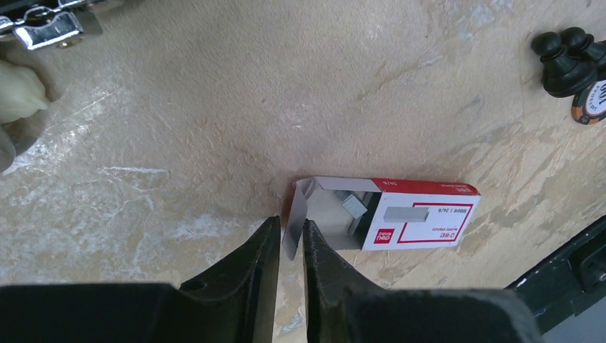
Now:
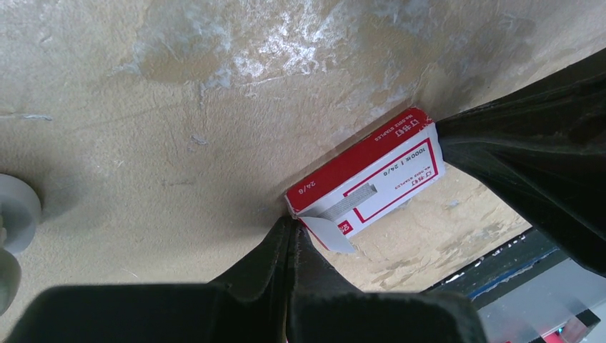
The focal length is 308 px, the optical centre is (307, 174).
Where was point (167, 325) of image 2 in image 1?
on the gripper
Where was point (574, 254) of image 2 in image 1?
moved
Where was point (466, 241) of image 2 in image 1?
hidden
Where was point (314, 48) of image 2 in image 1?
[137, 268]
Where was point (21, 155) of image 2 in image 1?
out of view
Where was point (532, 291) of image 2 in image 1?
out of view
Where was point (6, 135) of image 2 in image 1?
out of view
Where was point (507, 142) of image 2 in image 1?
moved
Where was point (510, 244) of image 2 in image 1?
hidden
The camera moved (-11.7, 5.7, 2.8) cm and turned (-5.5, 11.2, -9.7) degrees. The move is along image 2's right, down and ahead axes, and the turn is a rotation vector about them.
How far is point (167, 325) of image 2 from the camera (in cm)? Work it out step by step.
In image 1: it moves with the camera, so can't triangulate
Estimated depth ≈ 3.1 cm
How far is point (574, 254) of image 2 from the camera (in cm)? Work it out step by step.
In image 1: it moved, so can't triangulate
Estimated depth ≈ 10.7 cm
